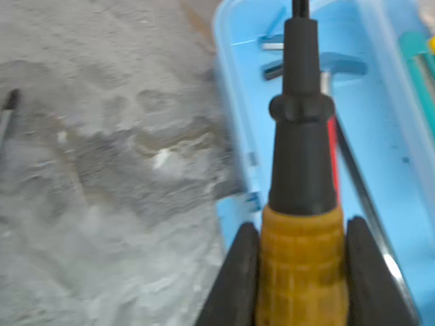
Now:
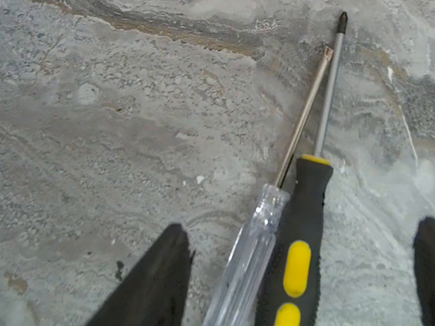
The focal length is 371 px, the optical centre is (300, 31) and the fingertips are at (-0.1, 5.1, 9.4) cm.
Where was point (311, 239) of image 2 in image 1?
out of view
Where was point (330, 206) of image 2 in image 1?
out of view
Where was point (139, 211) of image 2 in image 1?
out of view
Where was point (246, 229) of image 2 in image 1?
out of view
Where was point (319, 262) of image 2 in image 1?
out of view
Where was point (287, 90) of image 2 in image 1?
out of view
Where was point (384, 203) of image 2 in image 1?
[49, 254]
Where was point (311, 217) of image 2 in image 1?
out of view
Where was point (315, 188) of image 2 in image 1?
out of view
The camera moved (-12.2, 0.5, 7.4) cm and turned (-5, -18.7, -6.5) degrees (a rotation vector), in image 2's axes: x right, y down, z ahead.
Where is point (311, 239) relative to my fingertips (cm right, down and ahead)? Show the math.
Match in image 1: out of view, so can't triangulate
Depth by eye: about 16.4 cm
Right of the camera: about 0.5 cm
Down from the camera: about 8.6 cm
From the fingertips = (right, down, depth) - fingertips = (0.5, 8.6, 16.4) - (-0.1, 5.1, 9.4) = (0.6, 3.5, 7.0) cm
Between the fingers? no
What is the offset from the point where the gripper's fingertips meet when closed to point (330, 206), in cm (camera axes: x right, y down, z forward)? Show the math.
Match in image 1: out of view, so can't triangulate
Depth by eye: about 18.5 cm
Right of the camera: about 1.5 cm
Down from the camera: about 8.2 cm
From the fingertips = (right, down, depth) - fingertips = (1.5, 8.2, 18.5) - (-0.1, 5.1, 9.4) = (1.6, 3.1, 9.1) cm
Between the fingers? no
